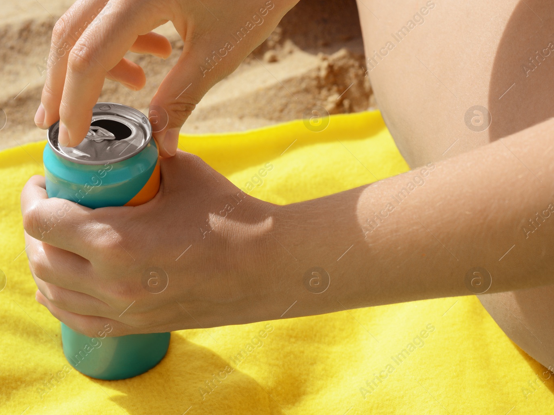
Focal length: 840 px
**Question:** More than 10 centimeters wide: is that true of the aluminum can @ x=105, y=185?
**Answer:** no

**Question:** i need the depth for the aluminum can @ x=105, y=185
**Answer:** 41.7 centimeters

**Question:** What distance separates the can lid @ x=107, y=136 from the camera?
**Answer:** 43.4 centimeters

